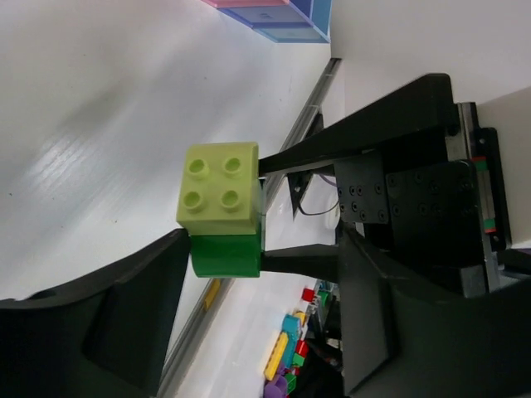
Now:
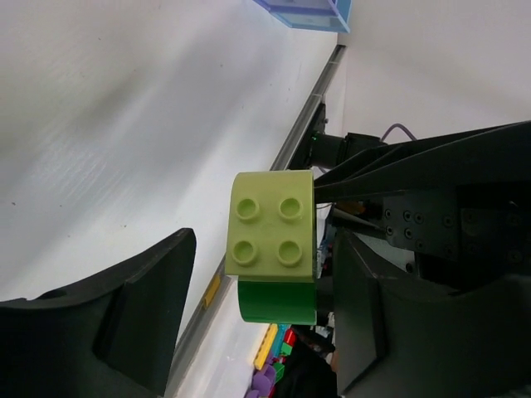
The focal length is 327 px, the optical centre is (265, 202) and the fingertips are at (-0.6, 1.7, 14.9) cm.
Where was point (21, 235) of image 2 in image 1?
[17, 225]
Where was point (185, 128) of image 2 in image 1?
[172, 134]
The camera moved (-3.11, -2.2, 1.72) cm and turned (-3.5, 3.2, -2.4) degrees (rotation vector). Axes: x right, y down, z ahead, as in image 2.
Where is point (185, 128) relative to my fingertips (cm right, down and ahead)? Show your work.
Same point in image 1: (172, 134)
Lens distortion: small
Corrected for the turn = (172, 134) rotated by (3.5, -3.2, 2.4) degrees = (154, 107)
Disparity in x = 154 − 185 = -31 px
Pixels from centre = 154 − 265 = -111 px
Depth = (focal length × move right − pixels from centre × move ahead) ÷ disparity = (327 × (-3.11) − (-111) × 1.72) ÷ (-31) = (-1016.97 − (-190.92)) ÷ (-31) = -826.05 ÷ (-31) = 26.6 cm
Right of the camera = (x − centre x) × depth ÷ focal length = (185 − 265) × 26.6 ÷ 327 = -6.5 cm
Down from the camera = (y − centre y) × depth ÷ focal length = (128 − 202) × 26.6 ÷ 327 = -6.0 cm
Offset = (right, down, depth) − fingertips = (-6.5, -6.0, 26.6) − (-0.6, 1.7, 14.9) = (-5.9, -7.7, 11.7) cm
Between the fingers? no
